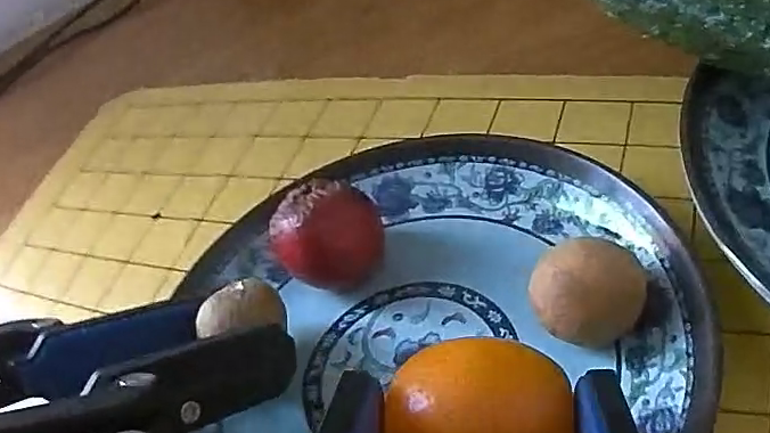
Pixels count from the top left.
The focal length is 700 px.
<question>What width must the gripper clear to close on the brown fruit @ <584, 286>?
A: 7 millimeters B: 26 millimeters C: 51 millimeters D: 14 millimeters</question>
<answer>B: 26 millimeters</answer>
<question>For this image, determine the depth of the orange.
A: 494 millimeters B: 50 millimeters C: 231 millimeters D: 108 millimeters</question>
<answer>D: 108 millimeters</answer>
<question>Check whether the width of the red fruit @ <325, 229> is under 14 millimeters.
A: No B: Yes</question>
<answer>A: No</answer>
